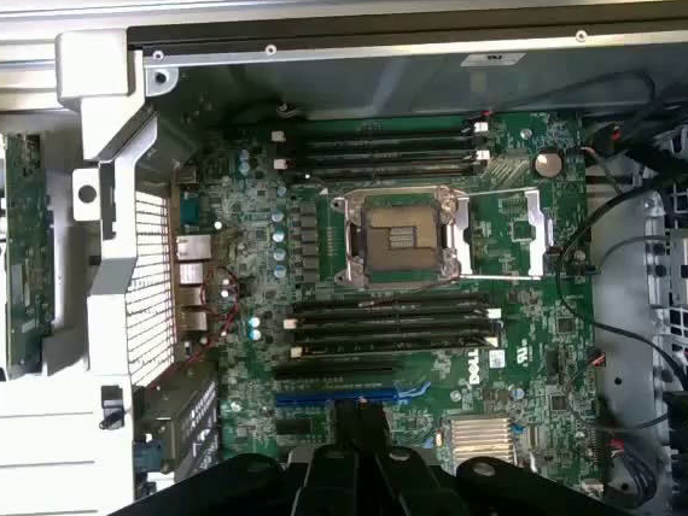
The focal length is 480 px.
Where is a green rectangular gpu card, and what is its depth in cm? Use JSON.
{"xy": [28, 251], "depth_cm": 31.5}
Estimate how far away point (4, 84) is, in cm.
38.0
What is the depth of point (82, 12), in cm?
38.1
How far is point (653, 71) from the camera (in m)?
0.256
